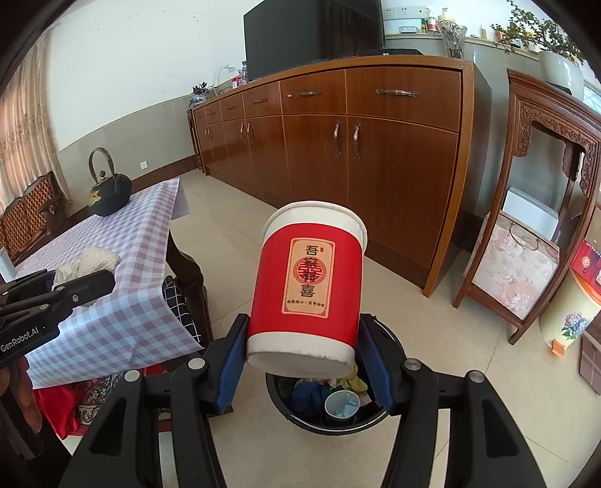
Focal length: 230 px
**Find how much deeper pixel (450, 371) is than pixel (306, 333) in this image. In mm, please.**
424 mm.

**please estimate depth for pixel (440, 98)
In mm, please.**
400 mm.

**does pixel (272, 148) exceed 600 mm in distance from the camera
(yes/no)**
Yes.

